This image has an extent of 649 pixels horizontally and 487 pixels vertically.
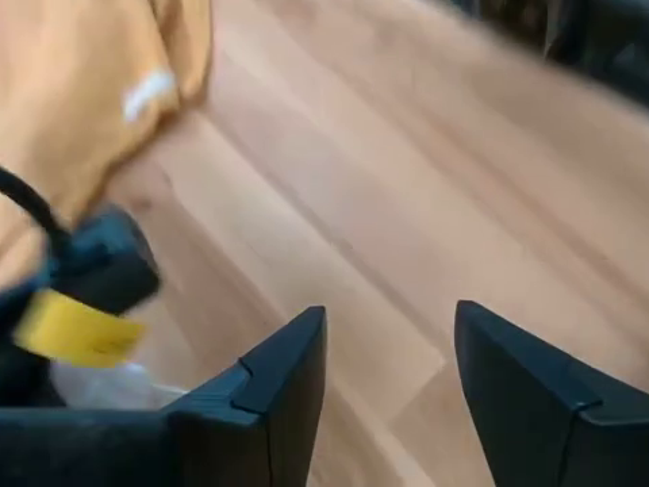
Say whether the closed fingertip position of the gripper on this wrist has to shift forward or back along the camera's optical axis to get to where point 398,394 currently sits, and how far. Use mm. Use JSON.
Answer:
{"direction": "forward", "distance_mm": 93}

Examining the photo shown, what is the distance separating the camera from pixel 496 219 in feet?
0.652

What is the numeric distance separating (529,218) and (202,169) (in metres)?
0.203

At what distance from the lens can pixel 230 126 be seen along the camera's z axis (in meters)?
0.290

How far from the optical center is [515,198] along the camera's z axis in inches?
7.75

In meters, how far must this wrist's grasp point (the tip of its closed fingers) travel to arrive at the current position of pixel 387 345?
0.106

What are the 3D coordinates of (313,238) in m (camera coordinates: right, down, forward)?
(-0.006, -0.003, 0.242)

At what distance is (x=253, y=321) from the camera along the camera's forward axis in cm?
24.8

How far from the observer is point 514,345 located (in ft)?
0.249

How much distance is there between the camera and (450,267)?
0.204 metres

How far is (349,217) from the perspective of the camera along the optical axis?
0.771 ft

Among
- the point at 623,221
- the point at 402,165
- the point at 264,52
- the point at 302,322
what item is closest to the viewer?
the point at 302,322

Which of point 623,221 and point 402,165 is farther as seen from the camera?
point 402,165

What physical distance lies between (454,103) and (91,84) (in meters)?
0.251

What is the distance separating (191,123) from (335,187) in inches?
5.00

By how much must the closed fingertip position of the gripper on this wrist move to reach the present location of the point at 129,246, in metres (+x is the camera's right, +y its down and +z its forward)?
(-0.085, -0.019, 0.046)

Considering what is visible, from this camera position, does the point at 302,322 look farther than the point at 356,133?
No

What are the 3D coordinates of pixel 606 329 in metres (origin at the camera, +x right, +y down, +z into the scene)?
(0.114, 0.035, 0.168)

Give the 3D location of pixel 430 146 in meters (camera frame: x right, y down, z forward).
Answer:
(0.055, -0.050, 0.222)

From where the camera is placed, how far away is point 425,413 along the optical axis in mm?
194

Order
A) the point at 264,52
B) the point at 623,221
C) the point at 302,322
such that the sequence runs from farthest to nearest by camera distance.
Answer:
the point at 264,52 → the point at 623,221 → the point at 302,322

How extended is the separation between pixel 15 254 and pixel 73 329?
23.3 centimetres

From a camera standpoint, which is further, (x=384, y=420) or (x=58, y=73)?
(x=58, y=73)

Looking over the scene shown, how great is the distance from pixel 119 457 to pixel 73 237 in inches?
5.75

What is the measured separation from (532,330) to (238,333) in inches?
6.07

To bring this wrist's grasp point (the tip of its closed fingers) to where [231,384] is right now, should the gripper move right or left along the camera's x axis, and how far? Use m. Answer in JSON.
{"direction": "left", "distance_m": 0.032}

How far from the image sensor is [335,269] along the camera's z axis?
0.232 m
